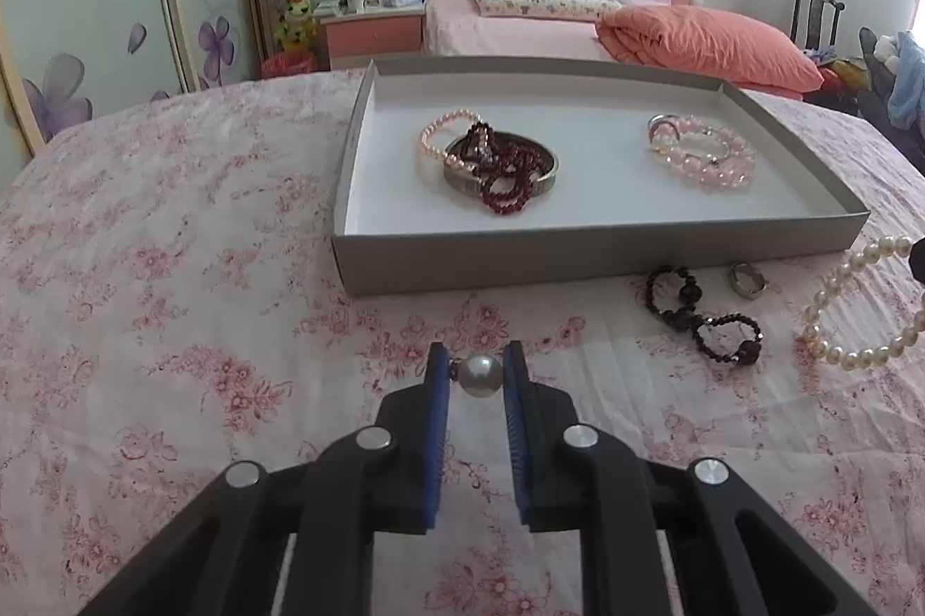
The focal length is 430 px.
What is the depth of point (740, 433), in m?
0.136
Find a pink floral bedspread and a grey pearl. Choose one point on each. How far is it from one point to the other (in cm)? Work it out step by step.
Pink floral bedspread: at (145, 320), depth ≈ 16.1 cm
Grey pearl: at (479, 374), depth ≈ 11.7 cm
Offset in the image plane ≈ 16.1 cm
Depth offset = 16.1 - 11.7 = 4.4 cm
Distance = √(offset in the image plane² + depth offset²) = √(16.1² + 4.4²) = 16.7 cm
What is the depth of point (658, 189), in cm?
24.8
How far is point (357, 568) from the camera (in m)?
0.044
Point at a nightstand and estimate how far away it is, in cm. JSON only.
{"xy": [351, 39], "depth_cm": 168.9}
